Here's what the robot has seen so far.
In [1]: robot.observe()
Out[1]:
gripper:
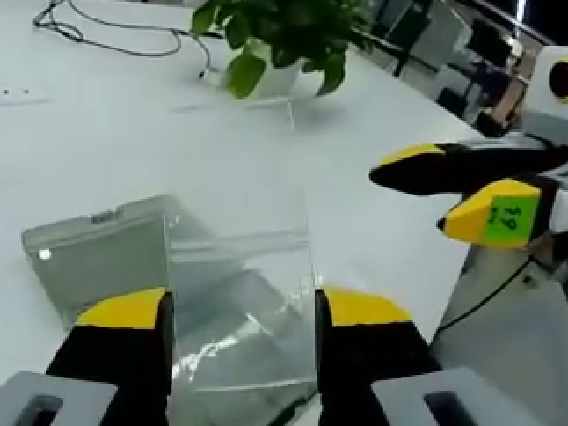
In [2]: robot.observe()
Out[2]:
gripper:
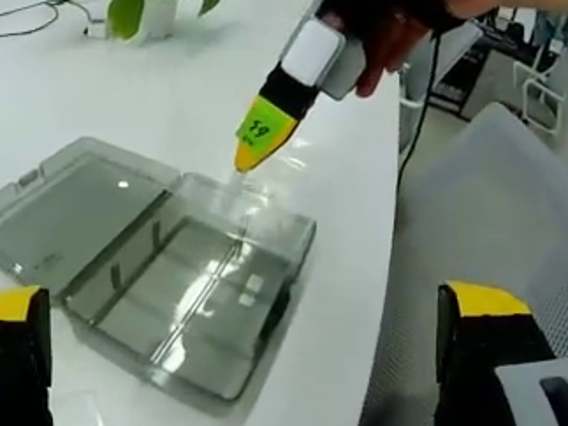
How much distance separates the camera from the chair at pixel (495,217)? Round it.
Approximately 29 cm
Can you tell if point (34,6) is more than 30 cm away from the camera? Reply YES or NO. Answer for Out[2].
YES
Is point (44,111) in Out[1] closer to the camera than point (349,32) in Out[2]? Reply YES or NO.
NO
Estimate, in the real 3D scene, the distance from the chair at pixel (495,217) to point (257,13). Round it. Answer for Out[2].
Approximately 99 cm
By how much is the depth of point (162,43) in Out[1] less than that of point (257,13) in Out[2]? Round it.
23 cm
